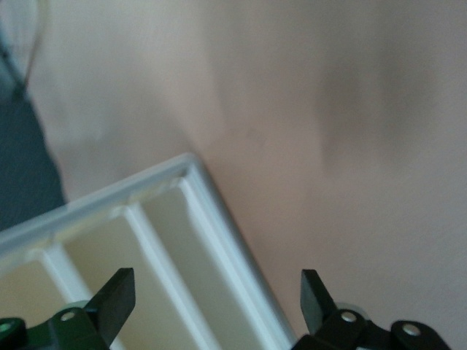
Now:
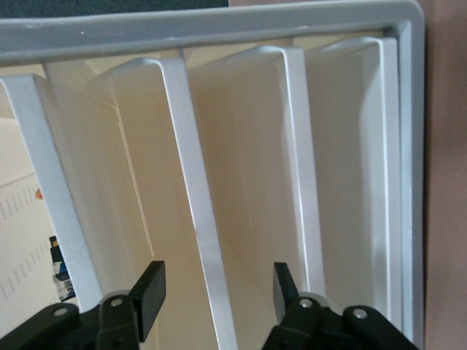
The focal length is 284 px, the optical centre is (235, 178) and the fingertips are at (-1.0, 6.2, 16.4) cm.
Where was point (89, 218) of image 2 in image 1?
out of view
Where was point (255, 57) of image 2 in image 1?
[108, 216]
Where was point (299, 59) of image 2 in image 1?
[138, 207]
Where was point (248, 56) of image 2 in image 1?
[102, 218]
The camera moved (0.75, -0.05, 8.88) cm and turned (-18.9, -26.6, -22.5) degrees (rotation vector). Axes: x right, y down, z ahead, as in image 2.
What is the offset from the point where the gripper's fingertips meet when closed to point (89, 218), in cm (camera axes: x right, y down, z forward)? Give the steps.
Match in image 1: out of view, so can't triangulate
Depth ≈ 14.9 cm
Right of the camera = (x - centre x) × depth / focal length = (89 - 235) × 14.9 / 284 = -7.7 cm
Down from the camera = (y - centre y) × depth / focal length = (218 - 178) × 14.9 / 284 = 2.1 cm
Offset = (right, down, depth) - fingertips = (-7.7, 2.1, 14.9) - (-1.0, 6.2, 16.4) = (-6.7, -4.1, -1.5) cm
Would the fingertips close on that exact spot? no
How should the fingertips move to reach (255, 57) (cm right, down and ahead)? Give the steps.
Match in image 1: (108, 216)
Lens distortion: small
With the camera's turn undone = (108, 216) rotated by (18.9, 26.6, 22.5) degrees = (257, 99)
Shift in y = 99 - 57 = 42 px
Pixels from centre = 99 - 178 = -79 px
Depth = (focal length × move down - pixels from centre × move ahead) / shift = (284 × (-0.05) - (-79) × 8.88) / 42 = (-14.2 - (-701.52)) / 42 = 687.32 / 42 = 16.4 cm
Right of the camera = (x - centre x) × depth / focal length = (255 - 235) × 16.4 / 284 = 1.2 cm
Down from the camera = (y - centre y) × depth / focal length = (57 - 178) × 16.4 / 284 = -7.0 cm
Offset = (right, down, depth) - fingertips = (1.2, -7.0, 16.4) - (-1.0, 6.2, 16.4) = (2.2, -13.2, 0.0) cm
Would the fingertips close on that exact spot? no
